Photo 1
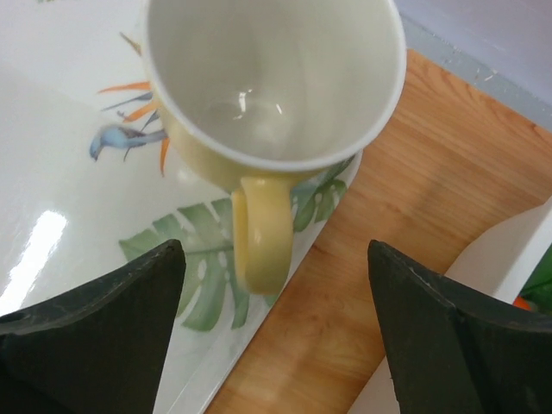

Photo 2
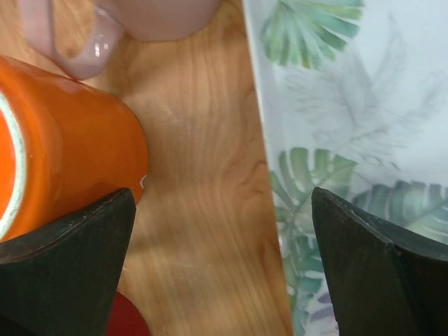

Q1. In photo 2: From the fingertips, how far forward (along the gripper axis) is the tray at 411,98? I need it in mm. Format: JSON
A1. {"value_mm": 45}

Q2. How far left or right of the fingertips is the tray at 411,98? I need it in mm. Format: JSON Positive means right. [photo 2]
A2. {"right_mm": 103}

